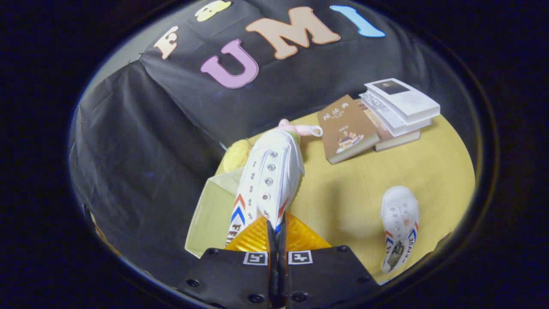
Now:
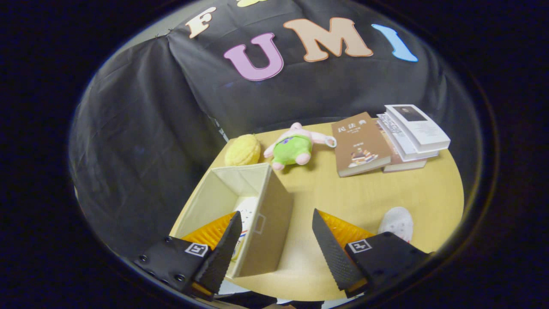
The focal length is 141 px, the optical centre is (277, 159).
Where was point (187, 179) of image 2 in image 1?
[196, 191]
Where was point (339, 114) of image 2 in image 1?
[327, 102]
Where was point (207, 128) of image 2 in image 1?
[205, 141]
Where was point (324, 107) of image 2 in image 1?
[309, 99]
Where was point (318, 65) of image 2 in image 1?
[290, 60]
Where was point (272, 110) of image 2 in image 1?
[260, 112]
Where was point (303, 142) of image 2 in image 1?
[288, 137]
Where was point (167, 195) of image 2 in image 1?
[180, 209]
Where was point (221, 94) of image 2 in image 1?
[209, 107]
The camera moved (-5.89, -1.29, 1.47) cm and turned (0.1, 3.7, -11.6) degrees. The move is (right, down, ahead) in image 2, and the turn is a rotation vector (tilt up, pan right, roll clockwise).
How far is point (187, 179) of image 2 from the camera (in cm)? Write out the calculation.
Match in image 1: (196, 191)
Lens distortion: too large to triangulate
Estimated depth ≈ 75.4 cm
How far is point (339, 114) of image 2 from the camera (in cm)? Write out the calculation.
Match in image 1: (327, 102)
Lens distortion: too large to triangulate
Estimated depth ≈ 71.1 cm
